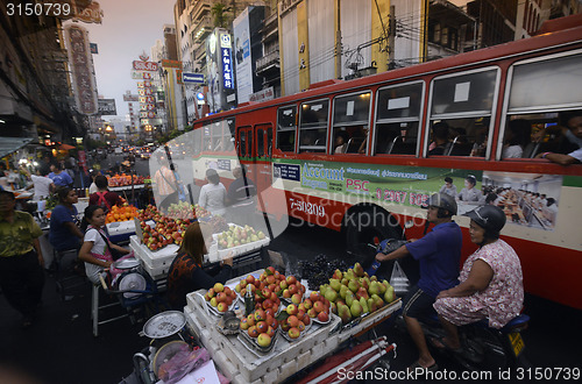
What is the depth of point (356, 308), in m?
2.52
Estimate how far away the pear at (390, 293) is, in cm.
286.9
